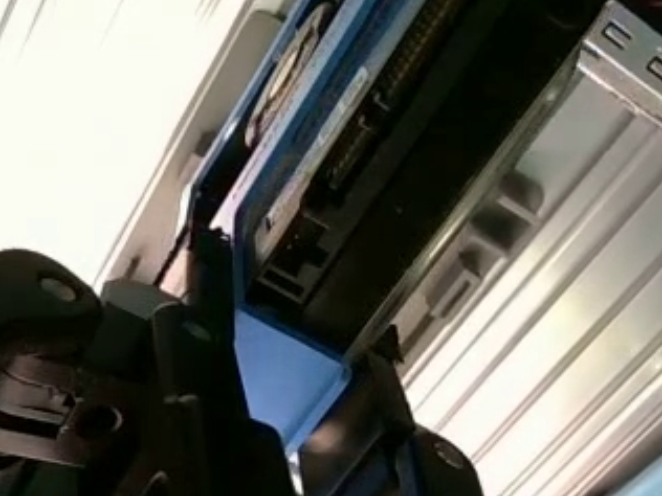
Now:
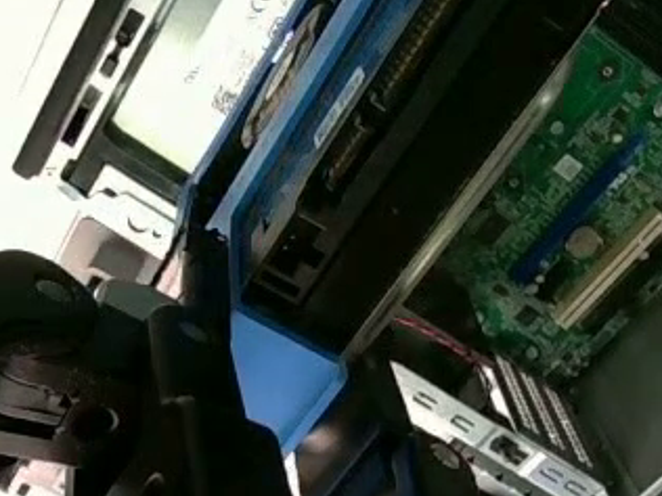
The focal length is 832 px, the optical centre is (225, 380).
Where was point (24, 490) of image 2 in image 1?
hidden
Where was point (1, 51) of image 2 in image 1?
out of view
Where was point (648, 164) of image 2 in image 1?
out of view
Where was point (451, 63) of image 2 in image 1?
moved
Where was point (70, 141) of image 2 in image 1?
out of view
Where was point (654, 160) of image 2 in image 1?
out of view
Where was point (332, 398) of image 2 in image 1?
moved
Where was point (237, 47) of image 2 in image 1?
out of view
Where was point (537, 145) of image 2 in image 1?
out of view
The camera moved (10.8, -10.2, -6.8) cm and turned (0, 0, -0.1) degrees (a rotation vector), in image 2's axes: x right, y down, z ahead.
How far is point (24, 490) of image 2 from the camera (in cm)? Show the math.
In image 1: hidden, so can't triangulate
Depth by eye ≈ 65.3 cm
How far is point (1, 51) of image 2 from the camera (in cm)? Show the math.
In image 1: out of view, so can't triangulate
Depth by eye ≈ 48.4 cm
